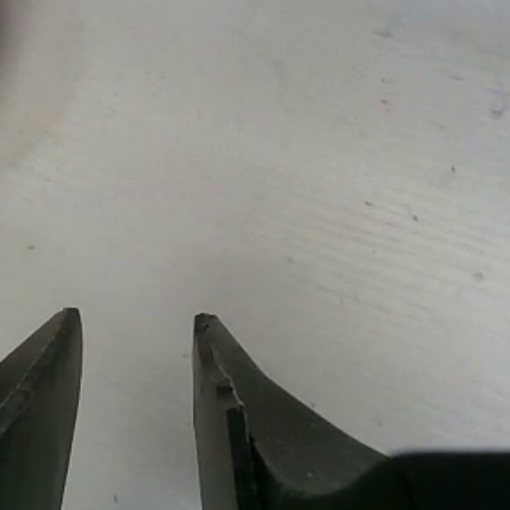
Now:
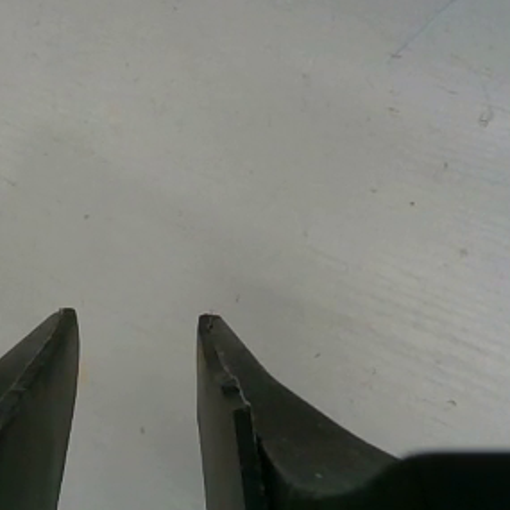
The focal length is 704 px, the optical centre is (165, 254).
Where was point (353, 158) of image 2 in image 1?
[341, 164]
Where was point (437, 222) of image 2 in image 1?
[445, 240]
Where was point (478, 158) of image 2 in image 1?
[491, 159]
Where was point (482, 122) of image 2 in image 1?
[494, 114]
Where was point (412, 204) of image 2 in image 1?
[414, 219]
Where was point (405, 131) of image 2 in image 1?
[401, 128]
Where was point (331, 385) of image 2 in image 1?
hidden
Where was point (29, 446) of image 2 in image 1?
on the gripper
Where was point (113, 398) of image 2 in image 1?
[80, 459]
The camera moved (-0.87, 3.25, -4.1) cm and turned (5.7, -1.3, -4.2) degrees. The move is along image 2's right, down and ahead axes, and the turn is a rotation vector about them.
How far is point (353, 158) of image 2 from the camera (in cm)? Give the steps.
Match in image 1: (341, 164)
Lens distortion: small
Without the rotation = (341, 164) rotated by (-5.7, 1.3, 4.2) degrees = (360, 248)
Shift in y = 248 − 158 = 90 px
Pixels from centre = 248 − 254 = -6 px
Depth = (focal length × move down − pixels from centre × move ahead) ÷ shift = (704 × 3.25 − (-6) × (-4.1)) ÷ 90 = (2288 − 24.6) ÷ 90 = 2263.4 ÷ 90 = 25.1 cm
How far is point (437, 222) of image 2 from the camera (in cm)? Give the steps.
Match in image 1: (445, 240)
Lens distortion: small
Without the rotation = (445, 240) rotated by (-5.7, 1.3, 4.2) degrees = (463, 332)
Shift in y = 332 − 222 = 110 px
Pixels from centre = 332 − 254 = 78 px
Depth = (focal length × move down − pixels from centre × move ahead) ÷ shift = (704 × 3.25 − 78 × (-4.1)) ÷ 110 = (2288 − (-319.8)) ÷ 110 = 2607.8 ÷ 110 = 23.7 cm
